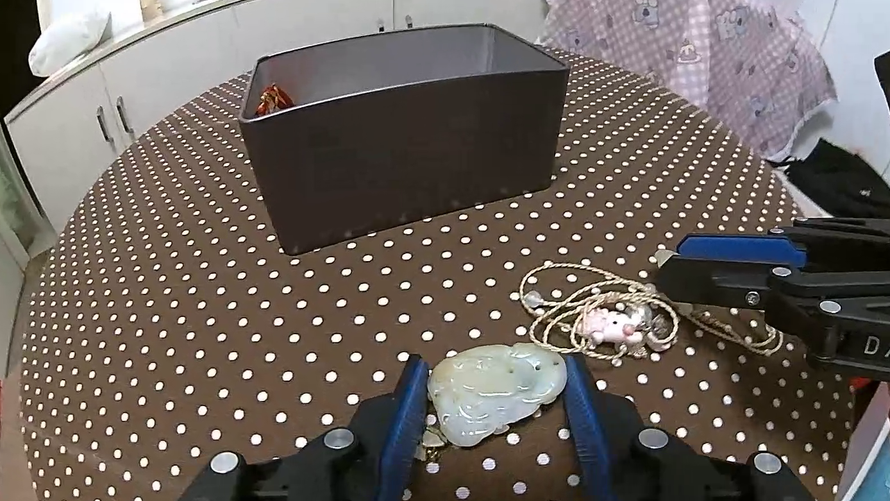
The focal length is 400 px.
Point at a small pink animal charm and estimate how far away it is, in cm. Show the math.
Location: (603, 324)
Opposite edges: (581, 326), (637, 327)
Apparent size = sqrt((637 - 581)^2 + (327 - 326)^2) = 56 px
Real size: about 2.0 cm
Depth = focal length * real size / apparent size = 400 * 2.0 / 56 = 14.3 cm
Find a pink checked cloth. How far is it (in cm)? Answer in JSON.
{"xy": [624, 6], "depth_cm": 74.4}
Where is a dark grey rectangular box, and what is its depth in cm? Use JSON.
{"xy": [410, 125], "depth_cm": 14.5}
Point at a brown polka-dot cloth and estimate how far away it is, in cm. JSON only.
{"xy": [179, 342], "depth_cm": 12.2}
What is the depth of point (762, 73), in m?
0.74
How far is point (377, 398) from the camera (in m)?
0.09
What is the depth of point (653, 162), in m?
0.24
